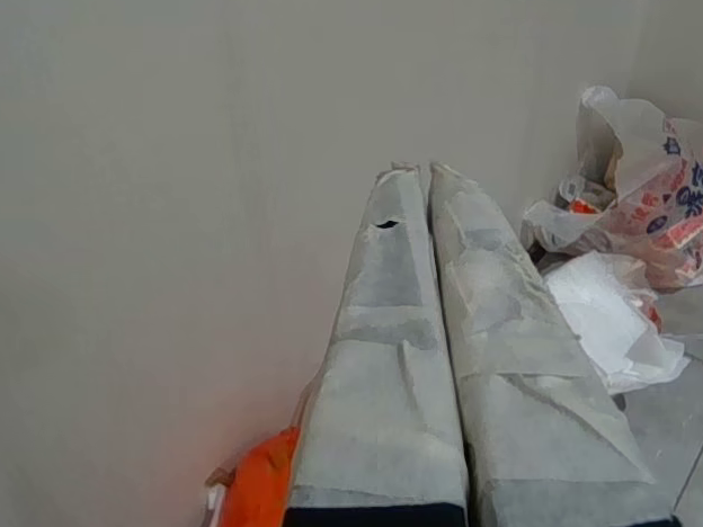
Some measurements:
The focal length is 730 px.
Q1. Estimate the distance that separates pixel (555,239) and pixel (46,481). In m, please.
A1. 0.862

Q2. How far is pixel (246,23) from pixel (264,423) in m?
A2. 0.416

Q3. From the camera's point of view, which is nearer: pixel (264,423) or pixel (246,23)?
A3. pixel (246,23)

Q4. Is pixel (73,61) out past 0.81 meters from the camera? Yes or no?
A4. No.

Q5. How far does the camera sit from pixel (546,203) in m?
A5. 1.164

